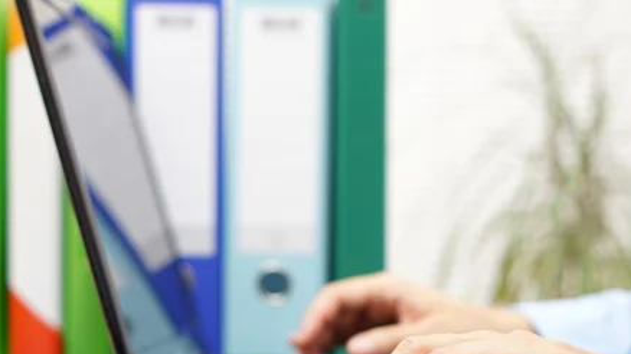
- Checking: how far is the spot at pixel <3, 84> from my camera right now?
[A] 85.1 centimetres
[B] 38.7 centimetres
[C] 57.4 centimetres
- [A]
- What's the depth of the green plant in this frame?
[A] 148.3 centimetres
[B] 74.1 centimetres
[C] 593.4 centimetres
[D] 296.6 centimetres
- [A]
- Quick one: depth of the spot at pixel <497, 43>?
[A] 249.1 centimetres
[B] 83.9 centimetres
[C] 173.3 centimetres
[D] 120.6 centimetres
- [C]
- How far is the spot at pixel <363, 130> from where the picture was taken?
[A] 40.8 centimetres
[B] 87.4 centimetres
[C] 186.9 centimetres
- [B]
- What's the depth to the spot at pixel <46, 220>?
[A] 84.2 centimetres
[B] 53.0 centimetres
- [A]
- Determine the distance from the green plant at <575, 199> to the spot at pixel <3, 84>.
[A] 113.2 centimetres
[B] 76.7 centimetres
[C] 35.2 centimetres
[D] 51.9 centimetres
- [B]
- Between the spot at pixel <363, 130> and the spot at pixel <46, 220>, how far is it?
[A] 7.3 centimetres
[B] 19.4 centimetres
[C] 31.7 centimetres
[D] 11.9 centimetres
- [B]
